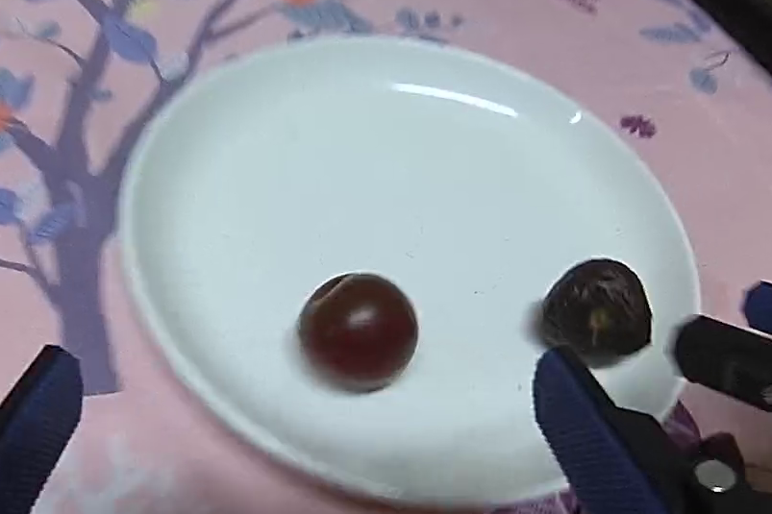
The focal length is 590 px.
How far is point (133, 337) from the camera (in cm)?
21.8
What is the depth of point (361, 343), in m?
0.18
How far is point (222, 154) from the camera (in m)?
0.28
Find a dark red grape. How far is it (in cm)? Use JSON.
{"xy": [359, 345], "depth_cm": 18.4}
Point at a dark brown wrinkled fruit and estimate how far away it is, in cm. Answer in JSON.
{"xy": [595, 311], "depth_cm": 20.8}
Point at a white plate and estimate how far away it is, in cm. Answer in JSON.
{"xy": [410, 176], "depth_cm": 29.2}
